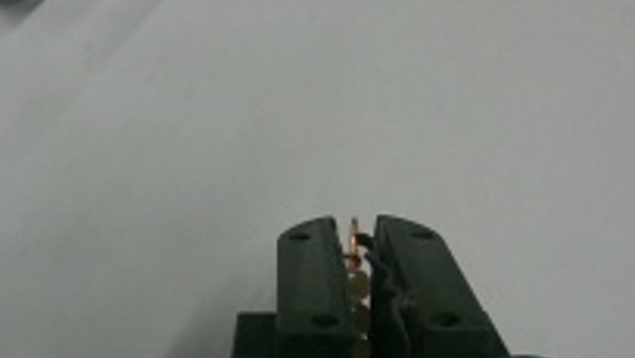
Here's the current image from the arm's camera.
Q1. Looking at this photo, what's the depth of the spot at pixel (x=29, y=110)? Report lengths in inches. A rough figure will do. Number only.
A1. 6

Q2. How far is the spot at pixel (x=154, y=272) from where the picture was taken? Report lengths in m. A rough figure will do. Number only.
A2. 0.13

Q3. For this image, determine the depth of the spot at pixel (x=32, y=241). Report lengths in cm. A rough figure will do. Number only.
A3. 13

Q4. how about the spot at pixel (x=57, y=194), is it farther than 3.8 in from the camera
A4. yes

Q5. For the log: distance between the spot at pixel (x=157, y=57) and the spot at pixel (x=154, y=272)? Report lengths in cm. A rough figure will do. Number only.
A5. 6

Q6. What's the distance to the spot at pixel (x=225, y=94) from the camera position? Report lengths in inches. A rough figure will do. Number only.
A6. 6

